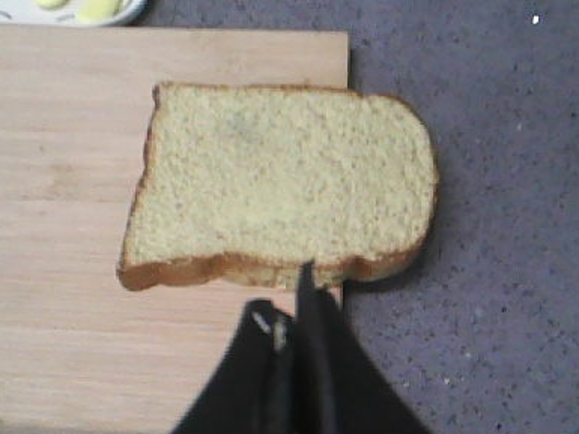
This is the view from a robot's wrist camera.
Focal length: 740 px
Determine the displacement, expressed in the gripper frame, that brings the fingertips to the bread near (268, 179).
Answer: Left: 0.9 centimetres, down: 6.5 centimetres, forward: 22.6 centimetres.
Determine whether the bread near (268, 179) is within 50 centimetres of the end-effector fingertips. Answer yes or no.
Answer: Yes.
